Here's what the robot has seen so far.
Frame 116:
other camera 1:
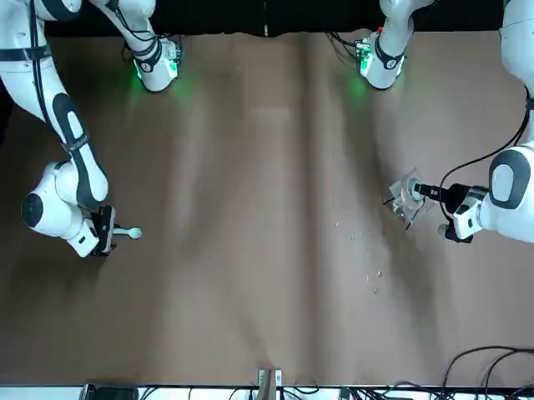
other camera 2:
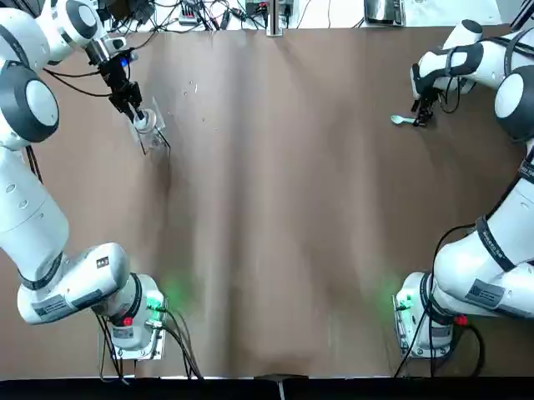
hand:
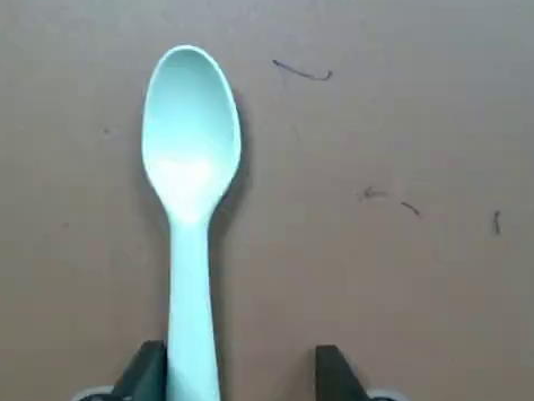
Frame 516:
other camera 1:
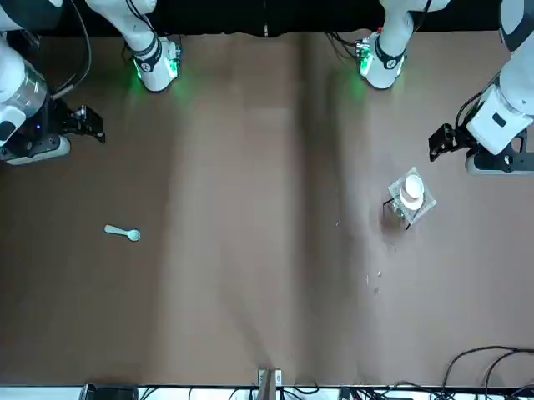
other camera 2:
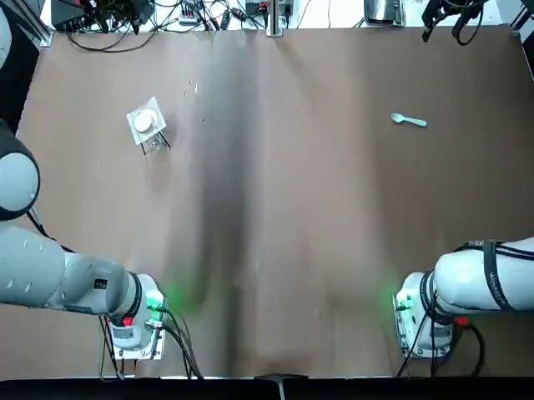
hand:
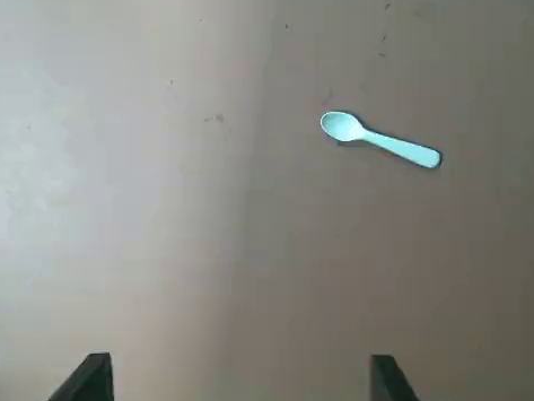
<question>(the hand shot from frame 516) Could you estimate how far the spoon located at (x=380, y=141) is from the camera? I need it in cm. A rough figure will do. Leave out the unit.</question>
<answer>54</answer>
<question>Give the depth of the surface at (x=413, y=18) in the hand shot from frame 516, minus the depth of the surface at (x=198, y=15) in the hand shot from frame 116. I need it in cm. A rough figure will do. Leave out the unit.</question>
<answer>37</answer>
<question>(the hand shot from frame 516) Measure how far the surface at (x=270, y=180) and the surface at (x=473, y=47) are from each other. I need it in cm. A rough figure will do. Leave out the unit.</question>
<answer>29</answer>
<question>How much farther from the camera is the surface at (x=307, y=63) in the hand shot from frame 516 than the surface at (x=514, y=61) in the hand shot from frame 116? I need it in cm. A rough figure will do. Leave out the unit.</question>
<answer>39</answer>
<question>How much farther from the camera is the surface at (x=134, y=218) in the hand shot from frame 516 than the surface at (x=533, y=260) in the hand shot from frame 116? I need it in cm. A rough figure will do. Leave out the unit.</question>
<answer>44</answer>
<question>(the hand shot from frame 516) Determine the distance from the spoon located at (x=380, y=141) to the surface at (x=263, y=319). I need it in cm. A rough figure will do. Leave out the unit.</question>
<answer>28</answer>
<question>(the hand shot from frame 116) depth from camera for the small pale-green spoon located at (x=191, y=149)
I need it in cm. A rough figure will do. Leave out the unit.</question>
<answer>14</answer>
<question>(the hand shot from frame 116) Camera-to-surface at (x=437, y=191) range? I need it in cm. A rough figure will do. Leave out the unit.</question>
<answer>14</answer>
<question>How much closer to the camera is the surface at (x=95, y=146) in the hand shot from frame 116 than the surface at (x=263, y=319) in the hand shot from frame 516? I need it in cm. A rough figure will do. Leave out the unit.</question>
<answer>45</answer>
